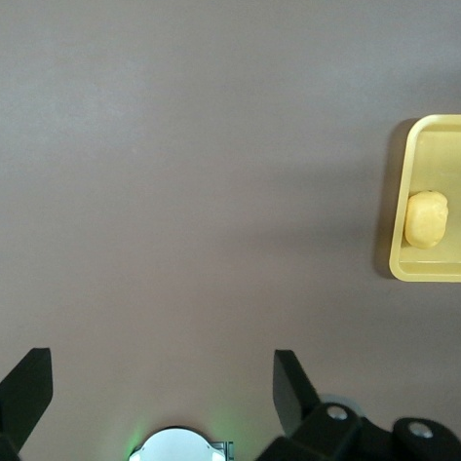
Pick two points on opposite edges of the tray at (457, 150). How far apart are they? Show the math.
Physical size ≈ 26.5 cm
Edges: (442, 115), (442, 281)
Apparent size = 281 - 115 = 166 px
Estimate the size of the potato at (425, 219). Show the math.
Physical size ≈ 9.1 cm
Edges: (423, 249), (428, 191)
Apparent size = sqrt((428 - 423)^2 + (249 - 191)^2) = 58 px
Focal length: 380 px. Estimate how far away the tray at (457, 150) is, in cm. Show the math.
Depth = focal length * physical size / apparent size = 380 * 26.5 / 166 = 60.7 cm
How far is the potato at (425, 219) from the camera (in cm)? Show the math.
Depth = focal length * physical size / apparent size = 380 * 9.1 / 58 = 59.6 cm
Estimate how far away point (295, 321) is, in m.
0.656
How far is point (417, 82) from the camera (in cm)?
56.1
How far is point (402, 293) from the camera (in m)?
0.638
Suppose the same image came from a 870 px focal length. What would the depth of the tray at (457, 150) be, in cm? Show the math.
Depth = focal length * physical size / apparent size = 870 * 26.5 / 166 = 138.9 cm
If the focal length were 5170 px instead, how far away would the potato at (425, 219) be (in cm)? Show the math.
Depth = focal length * physical size / apparent size = 5170 * 9.1 / 58 = 811.2 cm
